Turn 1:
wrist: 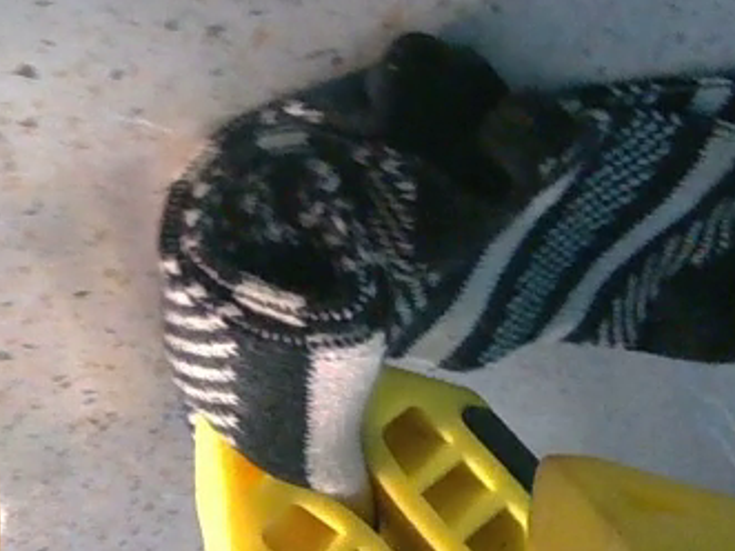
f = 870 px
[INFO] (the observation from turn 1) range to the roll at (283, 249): 12.9 cm
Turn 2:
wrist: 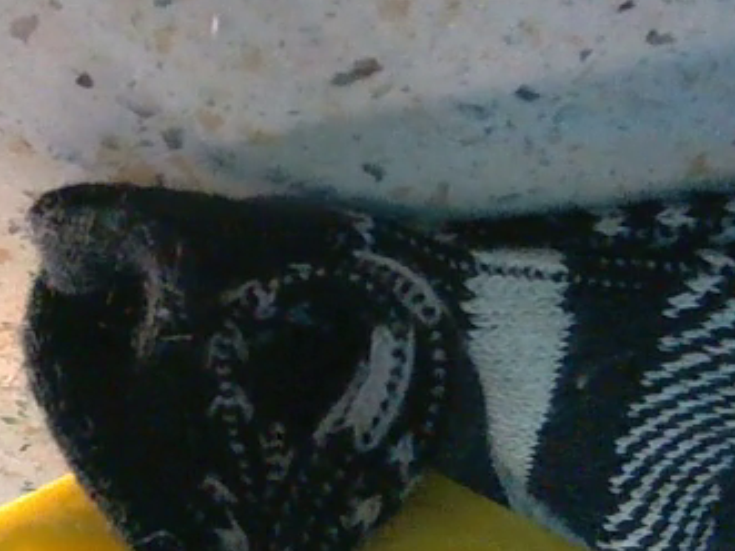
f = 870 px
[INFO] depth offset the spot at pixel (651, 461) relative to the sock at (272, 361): 3.4 cm
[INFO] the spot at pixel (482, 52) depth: 7.2 cm
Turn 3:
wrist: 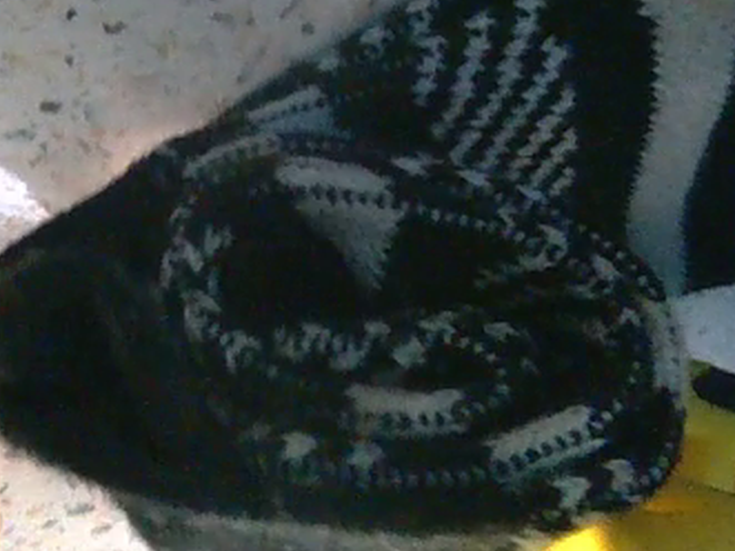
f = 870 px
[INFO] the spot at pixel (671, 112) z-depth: 11.7 cm
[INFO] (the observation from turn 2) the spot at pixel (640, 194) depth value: 8.9 cm
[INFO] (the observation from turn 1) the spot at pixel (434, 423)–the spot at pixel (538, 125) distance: 6.0 cm
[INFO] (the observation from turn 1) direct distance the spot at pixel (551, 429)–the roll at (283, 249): 24.5 cm
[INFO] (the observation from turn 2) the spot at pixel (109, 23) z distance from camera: 6.5 cm
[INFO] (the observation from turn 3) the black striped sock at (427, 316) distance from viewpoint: 8.0 cm
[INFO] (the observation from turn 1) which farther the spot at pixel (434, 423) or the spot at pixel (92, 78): the spot at pixel (434, 423)
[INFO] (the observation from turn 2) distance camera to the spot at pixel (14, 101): 7.1 cm
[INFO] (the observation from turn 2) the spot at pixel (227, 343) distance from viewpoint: 7.7 cm
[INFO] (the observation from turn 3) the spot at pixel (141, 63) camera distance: 9.0 cm
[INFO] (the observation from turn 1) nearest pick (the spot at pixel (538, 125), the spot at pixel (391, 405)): the spot at pixel (538, 125)
